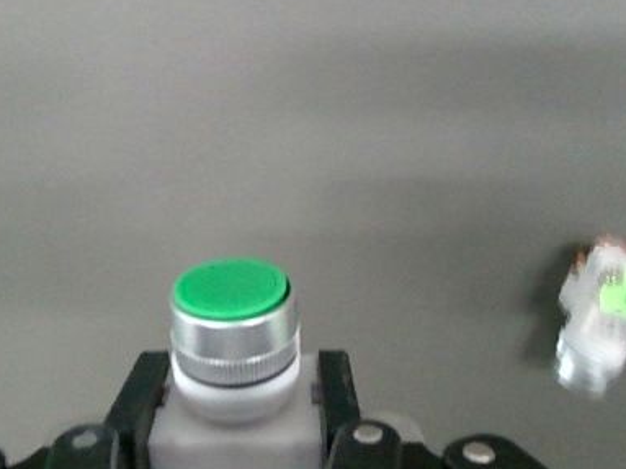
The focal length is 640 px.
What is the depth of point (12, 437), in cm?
35.2
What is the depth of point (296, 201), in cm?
29.1
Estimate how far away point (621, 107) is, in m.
0.27
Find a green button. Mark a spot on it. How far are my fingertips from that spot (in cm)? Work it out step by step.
Where the fingertips would meet: pixel (244, 414), depth ≈ 16.4 cm
Green button: pixel (234, 290), depth ≈ 13.2 cm
Forward = object depth - fingertip depth = 13.2 - 16.4 = -3.2 cm
Right of the fingertips ≈ 0.0 cm
Down from the fingertips ≈ -3.8 cm
Total distance = √(forward² + right² + down²) = √((-3.2)² + 0.0² + (-3.8)²) = 5.0 cm
